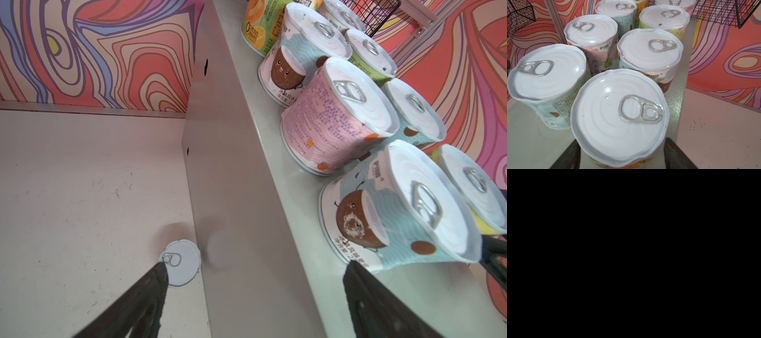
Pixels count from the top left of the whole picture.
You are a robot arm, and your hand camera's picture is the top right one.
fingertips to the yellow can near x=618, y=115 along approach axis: 0.008 m
